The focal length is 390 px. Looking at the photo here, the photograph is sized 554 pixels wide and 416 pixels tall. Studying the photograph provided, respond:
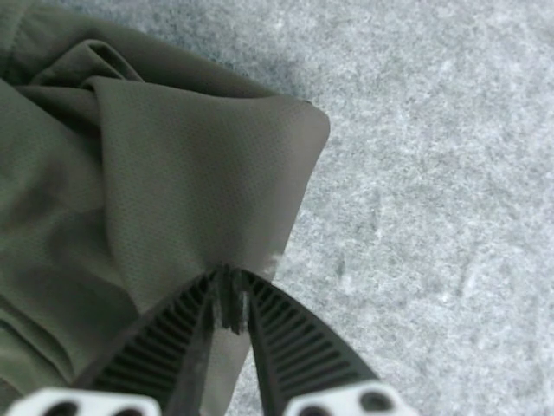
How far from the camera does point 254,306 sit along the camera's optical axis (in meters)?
0.106

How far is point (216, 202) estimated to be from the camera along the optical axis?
131mm

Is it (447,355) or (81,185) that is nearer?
(81,185)

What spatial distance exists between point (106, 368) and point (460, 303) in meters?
0.145

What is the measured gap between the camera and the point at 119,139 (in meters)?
0.128

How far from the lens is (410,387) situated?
17.2 centimetres

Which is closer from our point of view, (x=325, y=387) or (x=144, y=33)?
(x=325, y=387)

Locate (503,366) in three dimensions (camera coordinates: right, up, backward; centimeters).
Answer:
(10.1, -7.1, -17.1)

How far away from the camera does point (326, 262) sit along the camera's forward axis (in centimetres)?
16.8

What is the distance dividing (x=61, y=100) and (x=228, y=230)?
0.074 metres

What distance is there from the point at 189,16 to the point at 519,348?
0.200 meters

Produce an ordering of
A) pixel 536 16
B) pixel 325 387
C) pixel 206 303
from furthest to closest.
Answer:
pixel 536 16 > pixel 206 303 > pixel 325 387

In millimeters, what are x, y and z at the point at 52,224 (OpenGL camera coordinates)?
(-73, -7, -131)

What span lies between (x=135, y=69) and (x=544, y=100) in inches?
6.51

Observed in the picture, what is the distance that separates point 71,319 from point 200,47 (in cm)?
11.5

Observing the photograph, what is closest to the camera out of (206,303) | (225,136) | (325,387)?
(325,387)

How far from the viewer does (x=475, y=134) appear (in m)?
0.164

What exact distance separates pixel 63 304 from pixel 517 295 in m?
0.178

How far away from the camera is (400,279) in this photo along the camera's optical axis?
0.168 metres

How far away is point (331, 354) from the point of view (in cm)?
8.9

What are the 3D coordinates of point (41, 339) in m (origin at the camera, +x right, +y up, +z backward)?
(-0.076, -0.045, -0.130)

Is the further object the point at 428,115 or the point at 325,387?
the point at 428,115

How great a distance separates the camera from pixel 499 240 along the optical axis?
0.167m
